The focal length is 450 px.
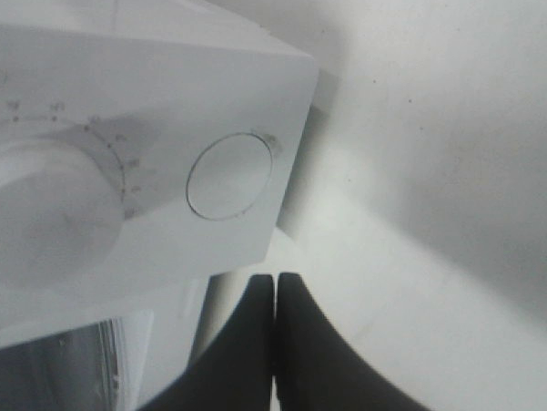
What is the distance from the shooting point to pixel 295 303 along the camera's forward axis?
0.100 m

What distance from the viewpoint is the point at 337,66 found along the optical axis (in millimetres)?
177

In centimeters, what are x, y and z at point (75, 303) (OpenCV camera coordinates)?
(-6.4, 3.2, 15.0)

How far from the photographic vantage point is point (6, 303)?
13.5 centimetres

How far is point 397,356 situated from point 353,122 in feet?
0.292

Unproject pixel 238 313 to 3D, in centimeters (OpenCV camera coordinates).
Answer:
(-0.7, 2.3, 9.6)

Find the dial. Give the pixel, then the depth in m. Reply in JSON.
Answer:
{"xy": [43, 211], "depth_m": 0.108}

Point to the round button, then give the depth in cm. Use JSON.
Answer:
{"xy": [229, 177], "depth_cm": 15.9}

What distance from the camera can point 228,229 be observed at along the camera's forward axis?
0.173m

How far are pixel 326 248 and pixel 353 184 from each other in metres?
0.032

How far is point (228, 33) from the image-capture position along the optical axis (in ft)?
0.505

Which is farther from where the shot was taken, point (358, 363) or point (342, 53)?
point (342, 53)

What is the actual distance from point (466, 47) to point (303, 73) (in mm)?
51

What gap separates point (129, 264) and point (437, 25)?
0.127 meters

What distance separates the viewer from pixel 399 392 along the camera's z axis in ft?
0.232

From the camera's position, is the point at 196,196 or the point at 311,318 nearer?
the point at 311,318

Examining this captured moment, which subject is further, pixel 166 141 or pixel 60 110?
pixel 166 141

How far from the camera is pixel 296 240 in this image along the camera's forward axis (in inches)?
8.18

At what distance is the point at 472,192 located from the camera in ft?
0.463
